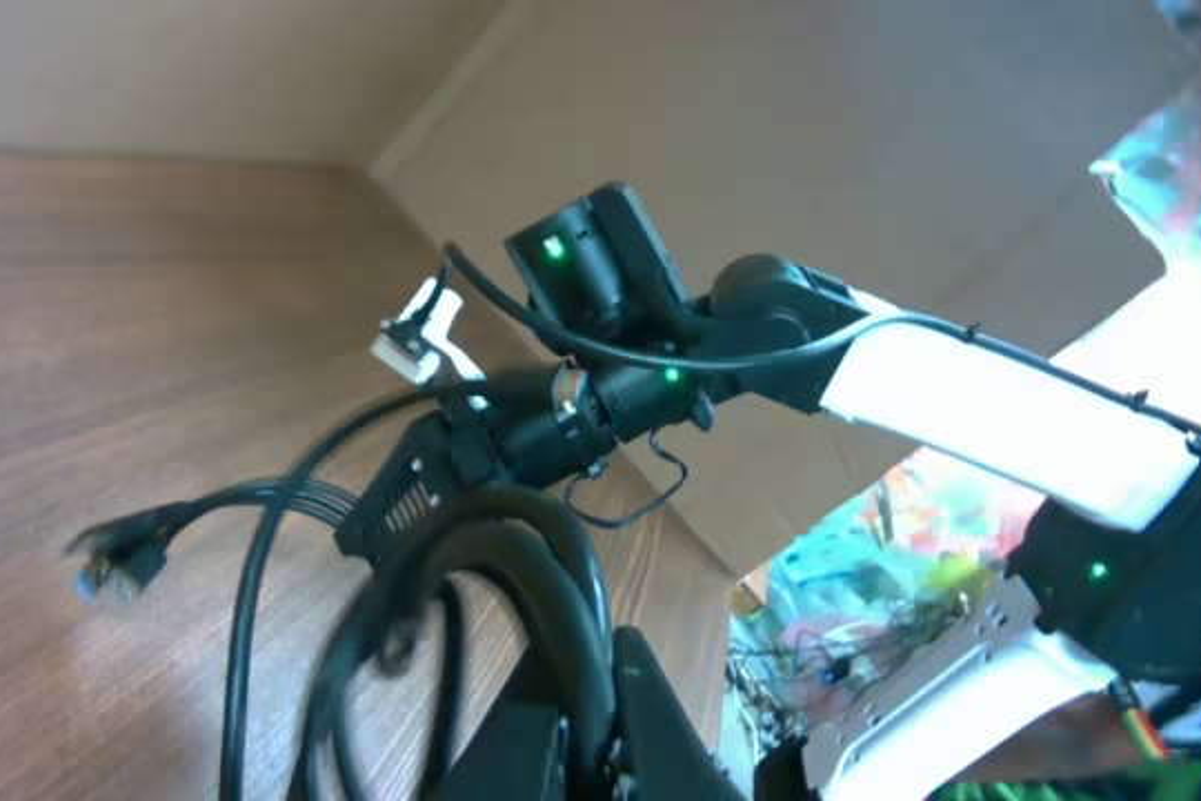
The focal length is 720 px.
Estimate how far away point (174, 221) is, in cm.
62.4
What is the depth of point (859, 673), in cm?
247.8
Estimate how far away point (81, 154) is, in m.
0.589
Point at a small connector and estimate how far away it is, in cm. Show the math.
Position in the image: (121, 544)
Endpoints: (121, 517), (144, 589)
Span in the image = √((144 - 121)² + (589 - 517)²) = 76 px
Real span ≈ 4.2 cm
Depth = focal length · real span / span in the image = 720 · 4.2 / 76 = 39.8 cm
